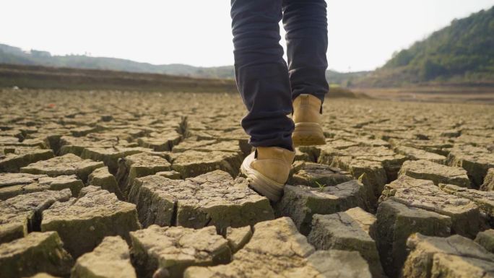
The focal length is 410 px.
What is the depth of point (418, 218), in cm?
99.1
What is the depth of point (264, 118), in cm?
111.2
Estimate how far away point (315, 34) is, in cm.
140.4
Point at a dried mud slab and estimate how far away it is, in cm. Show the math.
Pixel: (198, 201)
Edges: (128, 198), (270, 206)
Size in pixels = sqrt((270 - 128)^2 + (206 - 198)^2) = 142 px
Actual size ≈ 38.5 cm
Depth = focal length * actual size / size in pixels = 410 * 38.5 / 142 = 111.2 cm
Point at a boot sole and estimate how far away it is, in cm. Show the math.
Pixel: (262, 183)
Edges: (240, 166), (280, 197)
Size in pixels = sqrt((280 - 240)^2 + (197 - 166)^2) = 51 px
Actual size ≈ 14.4 cm
Depth = focal length * actual size / size in pixels = 410 * 14.4 / 51 = 115.8 cm
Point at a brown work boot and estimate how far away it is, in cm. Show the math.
Pixel: (268, 170)
Edges: (263, 195), (273, 146)
Size in pixels = sqrt((273 - 263)^2 + (195 - 146)^2) = 50 px
Actual size ≈ 14.0 cm
Depth = focal length * actual size / size in pixels = 410 * 14.0 / 50 = 114.8 cm
